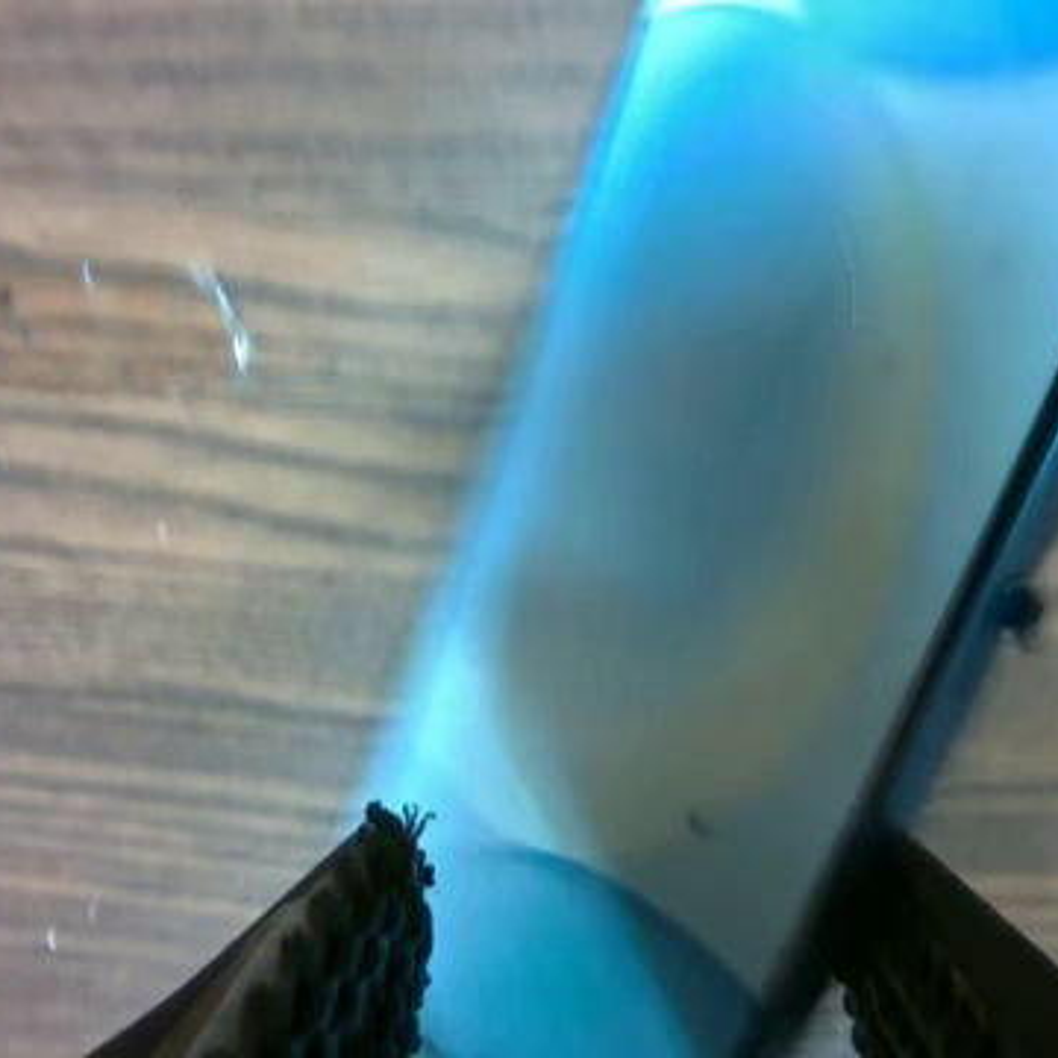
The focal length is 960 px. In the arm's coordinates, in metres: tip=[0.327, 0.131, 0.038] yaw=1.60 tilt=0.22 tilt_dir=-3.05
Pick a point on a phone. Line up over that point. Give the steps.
Phone: pixel (906, 180)
Going straight down, the gripper lands at: (664, 699)
Error right in the image ~ 0.030 m
Error up in the image ~ 0.071 m
Image right, in the arm's axes = (cos(yaw), sin(yaw)) = (cos(1.60), sin(1.60)) = (-0.029, 1.000)
Image up, in the arm's axes = (-sin(yaw), cos(yaw)) = (-1.000, -0.029)
Move = error right * image right + error up * image up = 0.030 * (-0.029, 1.000) + 0.071 * (-1.000, -0.029) = (-0.072, 0.028) m
New position = tip + move = (0.327, 0.131) + (-0.072, 0.028) = (0.255, 0.159) m
Length of the move = sqrt((-0.072)**2 + 0.028**2) = 0.077 m
Lined up before moving (within 0.02 m)? 0.077 >= 0.02, so no
